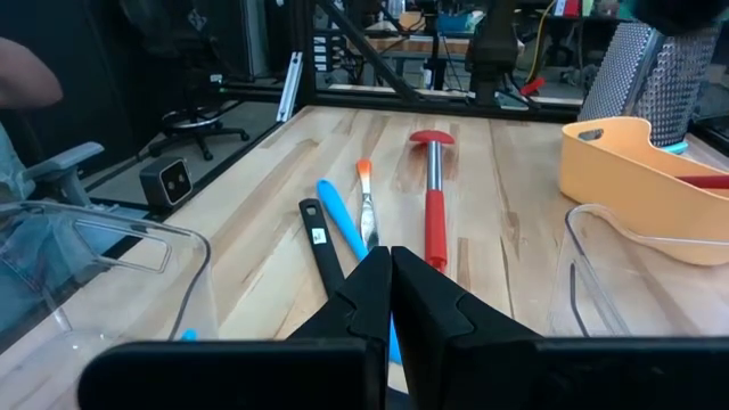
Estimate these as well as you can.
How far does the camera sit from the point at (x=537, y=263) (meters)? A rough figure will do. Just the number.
0.35

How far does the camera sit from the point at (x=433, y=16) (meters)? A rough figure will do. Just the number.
1.80

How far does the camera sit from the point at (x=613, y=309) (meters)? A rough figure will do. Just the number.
0.30

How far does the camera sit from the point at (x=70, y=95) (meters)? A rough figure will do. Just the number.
2.00

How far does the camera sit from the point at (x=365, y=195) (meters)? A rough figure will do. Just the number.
0.46

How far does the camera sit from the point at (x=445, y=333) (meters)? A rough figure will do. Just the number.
0.06

